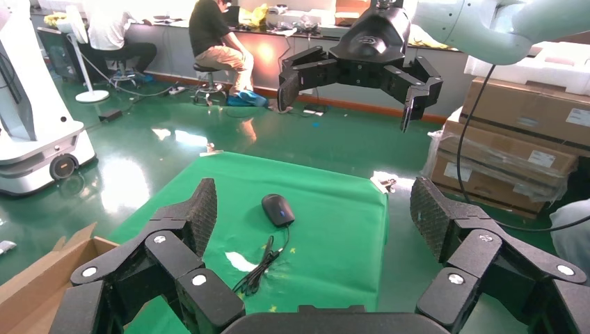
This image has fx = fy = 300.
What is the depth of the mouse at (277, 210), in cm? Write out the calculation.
Actual size ≈ 6.2 cm
Endpoints: (266, 215), (289, 205)
Size in pixels = √((289 - 266)² + (215 - 205)²) = 25 px
Depth = focal length × actual size / size in pixels = 300 × 6.2 / 25 = 74.4 cm
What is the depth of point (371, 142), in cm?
269.6
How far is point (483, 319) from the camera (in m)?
1.21
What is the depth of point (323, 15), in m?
3.01
